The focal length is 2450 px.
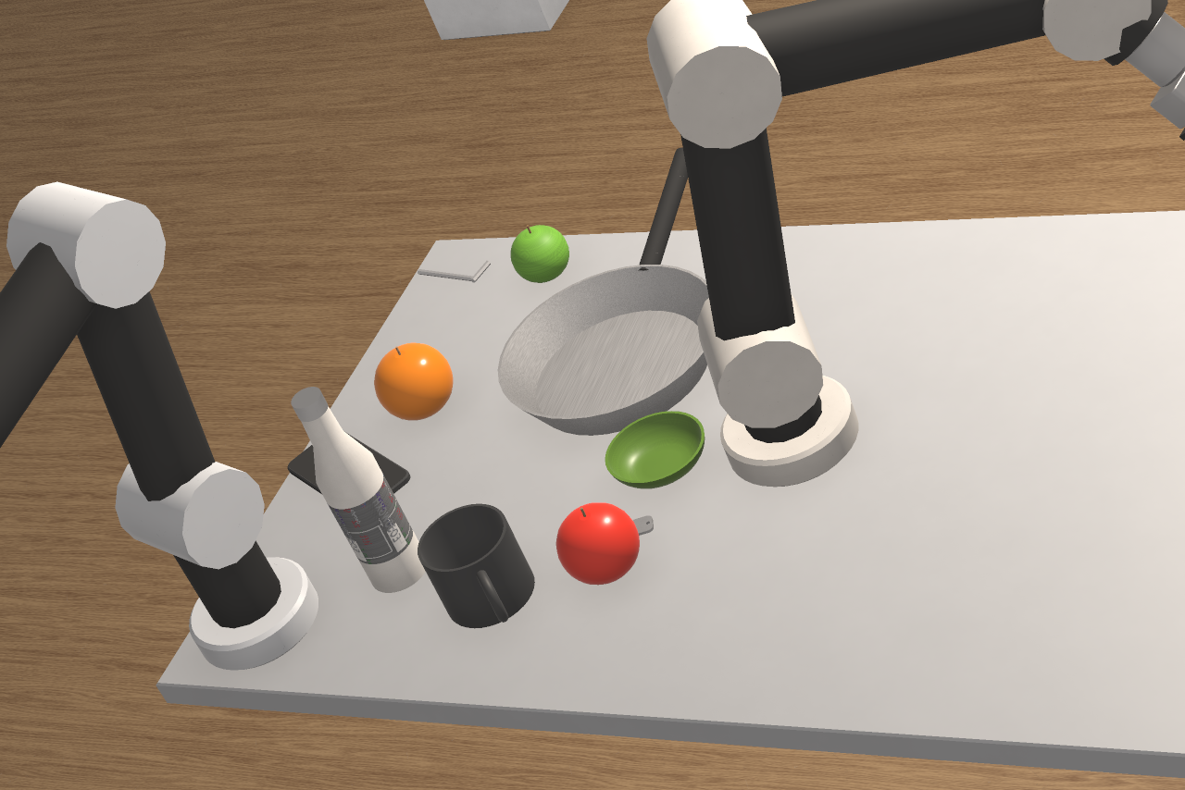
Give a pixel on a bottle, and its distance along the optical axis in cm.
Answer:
(359, 498), 231.3 cm

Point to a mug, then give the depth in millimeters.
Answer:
[476, 565], 2256 millimeters

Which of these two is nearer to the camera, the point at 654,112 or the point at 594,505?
the point at 594,505

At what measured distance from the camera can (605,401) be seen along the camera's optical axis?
98.28 inches

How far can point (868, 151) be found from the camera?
3922mm

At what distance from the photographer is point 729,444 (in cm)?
232.8

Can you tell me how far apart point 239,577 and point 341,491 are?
134mm

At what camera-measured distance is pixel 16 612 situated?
375.7 centimetres

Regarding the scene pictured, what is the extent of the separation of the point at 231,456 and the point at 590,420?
1.561 m

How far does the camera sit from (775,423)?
2269 millimetres

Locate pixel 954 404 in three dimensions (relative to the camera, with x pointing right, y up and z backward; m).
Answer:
(0.342, -0.009, -2.316)

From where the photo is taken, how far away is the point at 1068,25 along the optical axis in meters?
2.162

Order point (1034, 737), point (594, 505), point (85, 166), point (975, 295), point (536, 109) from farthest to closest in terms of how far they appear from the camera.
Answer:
point (85, 166) > point (536, 109) > point (975, 295) > point (594, 505) > point (1034, 737)

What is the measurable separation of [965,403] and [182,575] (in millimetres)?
1700

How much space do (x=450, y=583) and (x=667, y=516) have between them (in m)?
0.220

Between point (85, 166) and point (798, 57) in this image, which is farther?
point (85, 166)

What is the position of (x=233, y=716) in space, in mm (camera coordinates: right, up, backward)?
(-497, -446, -3399)

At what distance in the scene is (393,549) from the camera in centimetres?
235.7

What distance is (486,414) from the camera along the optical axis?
2.556 metres
